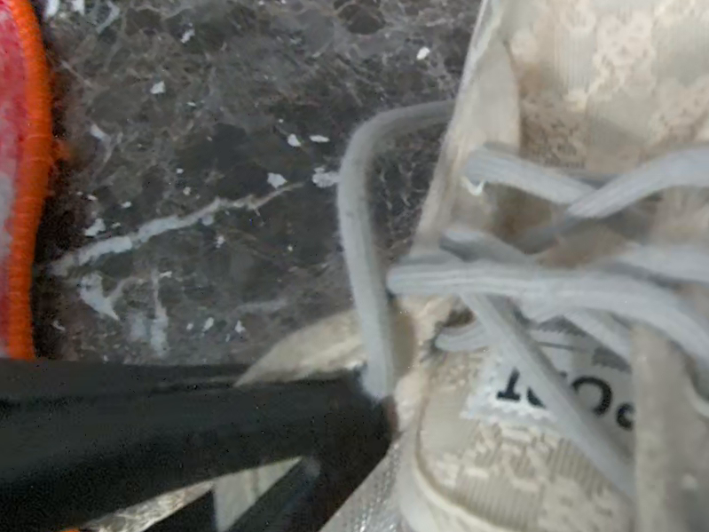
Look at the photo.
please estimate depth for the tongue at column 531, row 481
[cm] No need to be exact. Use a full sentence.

The tongue at column 531, row 481 appears at a camera distance of 8 centimeters.

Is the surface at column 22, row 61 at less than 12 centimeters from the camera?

No.

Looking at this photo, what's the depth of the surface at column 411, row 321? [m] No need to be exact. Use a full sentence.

The surface at column 411, row 321 sits 0.10 meters from the camera.

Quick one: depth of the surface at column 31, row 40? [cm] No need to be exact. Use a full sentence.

The surface at column 31, row 40 lies at roughly 26 centimeters from the camera.

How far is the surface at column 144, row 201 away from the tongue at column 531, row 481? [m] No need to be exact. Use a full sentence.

The direct distance between the surface at column 144, row 201 and the tongue at column 531, row 481 works out to 0.19 meters.

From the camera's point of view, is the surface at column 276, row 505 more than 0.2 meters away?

No.

